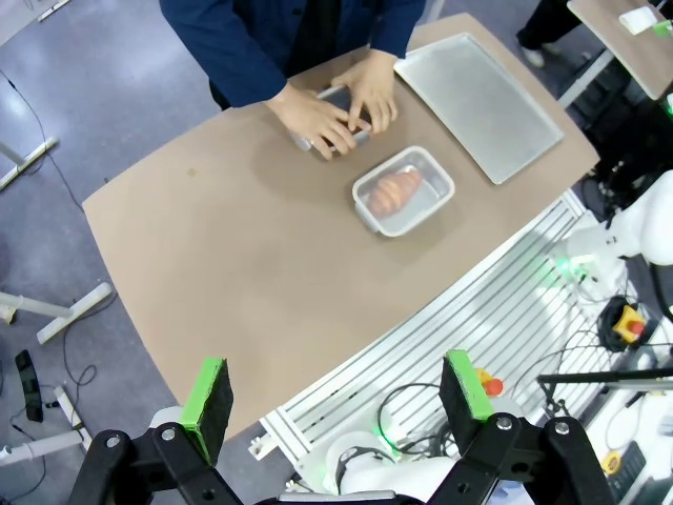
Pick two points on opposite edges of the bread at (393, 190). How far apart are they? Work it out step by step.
Physical size ~ 7.2 cm
Opposite edges: (381, 178), (406, 203)
Size in the image = sqrt((406 - 381)**2 + (203 - 178)**2) = 35 px
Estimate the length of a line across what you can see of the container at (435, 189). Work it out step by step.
Physical size ~ 13.8 cm
Opposite edges: (382, 164), (421, 221)
Size in the image = sqrt((421 - 382)**2 + (221 - 164)**2) = 69 px
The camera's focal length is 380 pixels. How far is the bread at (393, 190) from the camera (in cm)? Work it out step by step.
Distance from the camera = focal length * physical size / size in the image = 380 * 7.2 / 35 = 78.2 cm
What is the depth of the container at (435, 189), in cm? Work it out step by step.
Distance from the camera = focal length * physical size / size in the image = 380 * 13.8 / 69 = 76.0 cm
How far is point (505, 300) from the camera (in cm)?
88.6
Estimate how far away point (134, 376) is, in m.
1.454
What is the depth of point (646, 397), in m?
0.800
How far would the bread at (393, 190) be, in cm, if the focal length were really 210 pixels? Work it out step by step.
Distance from the camera = focal length * physical size / size in the image = 210 * 7.2 / 35 = 43.2 cm
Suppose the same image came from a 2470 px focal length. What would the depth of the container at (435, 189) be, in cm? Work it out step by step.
Distance from the camera = focal length * physical size / size in the image = 2470 * 13.8 / 69 = 494.0 cm
